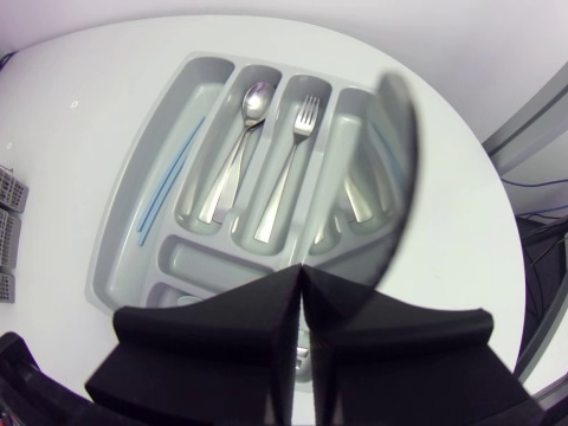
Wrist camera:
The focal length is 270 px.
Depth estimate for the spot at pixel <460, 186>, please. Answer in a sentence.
In this image, the depth of the spot at pixel <460, 186> is roughly 0.326 m.

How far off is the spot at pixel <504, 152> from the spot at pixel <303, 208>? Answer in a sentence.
The actual distance between the spot at pixel <303, 208> and the spot at pixel <504, 152> is close to 0.351 m.

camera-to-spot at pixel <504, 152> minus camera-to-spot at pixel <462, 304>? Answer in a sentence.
Seen from the camera, the spot at pixel <504, 152> lies further off than the spot at pixel <462, 304> by about 0.044 m.

